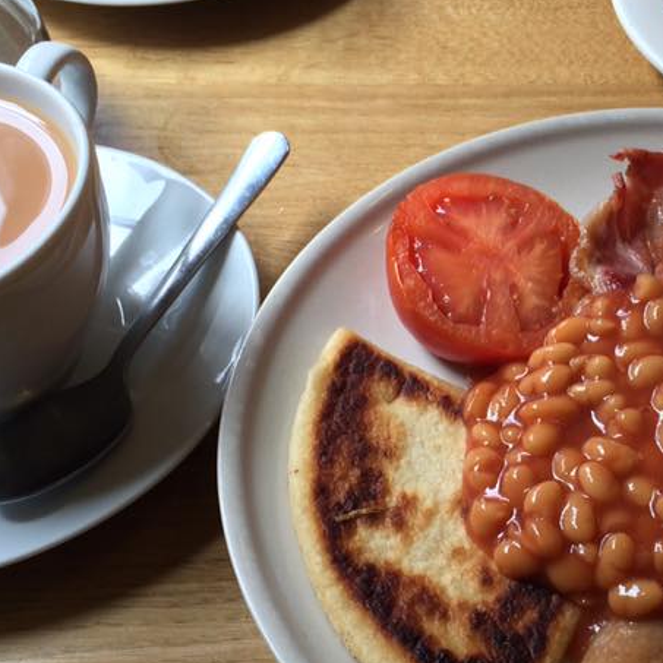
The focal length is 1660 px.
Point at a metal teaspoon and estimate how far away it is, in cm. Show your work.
Position in the image: (106, 395)
Endpoints: (0, 501), (287, 141)
Apparent size = √((287 - 0)² + (501 - 141)²) = 460 px
Actual size ≈ 12.6 cm
Distance from the camera = focal length · actual size / apparent size = 1660 · 12.6 / 460 = 45.5 cm
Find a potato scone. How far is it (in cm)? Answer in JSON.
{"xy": [414, 552], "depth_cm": 44.5}
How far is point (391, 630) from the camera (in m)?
0.427
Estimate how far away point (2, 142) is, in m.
0.452
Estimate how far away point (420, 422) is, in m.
0.471
